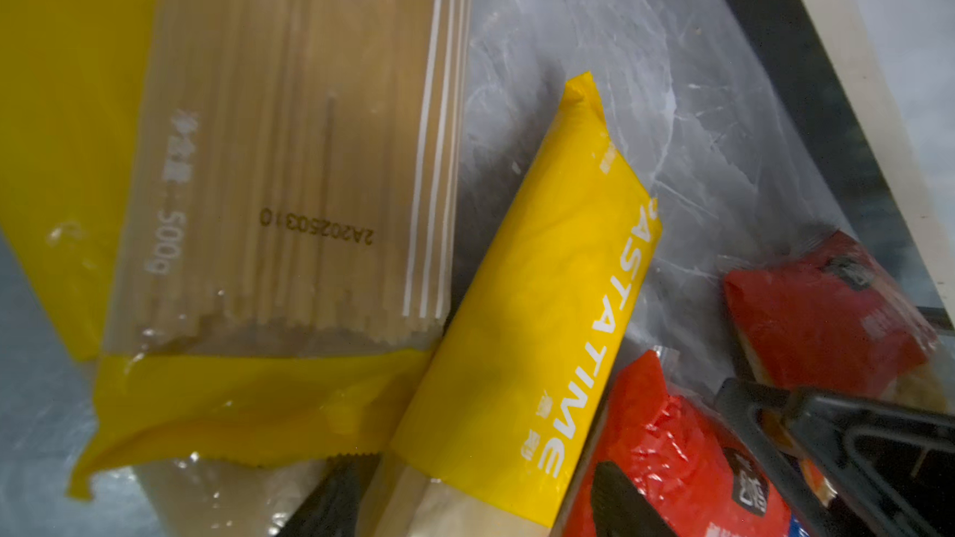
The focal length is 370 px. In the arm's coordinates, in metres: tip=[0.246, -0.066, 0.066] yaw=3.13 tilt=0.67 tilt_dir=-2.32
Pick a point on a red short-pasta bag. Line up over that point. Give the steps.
Red short-pasta bag: pixel (687, 465)
Spot straight below the gripper: (453, 462)
Offset right in the picture ≈ 0.113 m
Offset up in the picture ≈ -0.027 m
Picture right, in the arm's axes = (cos(yaw), sin(yaw)) = (cos(3.13), sin(3.13)) = (-1.000, 0.012)
Picture up, in the arm's axes = (-sin(yaw), cos(yaw)) = (-0.012, -1.000)
Move = offset right × picture right + offset up × picture up = 0.113 × (-1.000, 0.012) + (-0.027) × (-0.012, -1.000) = (-0.113, 0.028) m
Target = tip + move = (0.246, -0.066) + (-0.113, 0.028) = (0.133, -0.038) m
Length of the move = √((-0.113)² + 0.028²) = 0.116 m
Already lined up (within 0.02 m)? 0.116 ≥ 0.02, so no
